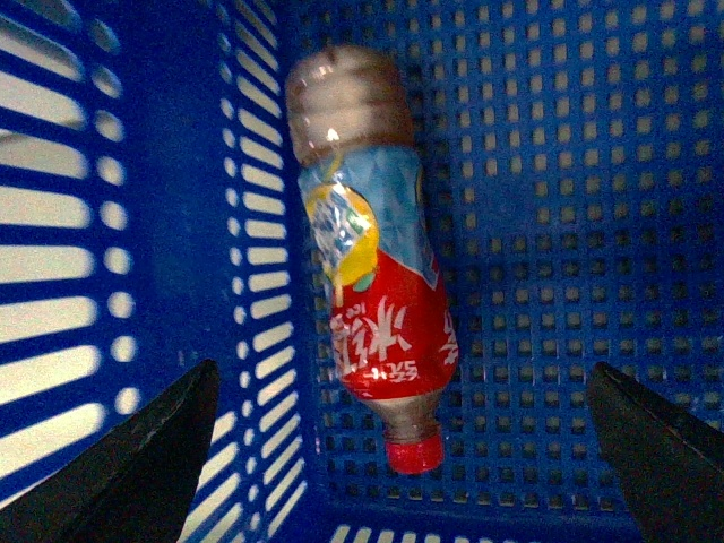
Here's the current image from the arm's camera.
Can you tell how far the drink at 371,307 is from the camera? 213 millimetres
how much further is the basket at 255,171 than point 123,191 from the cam 83 millimetres
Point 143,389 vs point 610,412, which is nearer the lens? point 610,412
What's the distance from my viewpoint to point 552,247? 246 millimetres
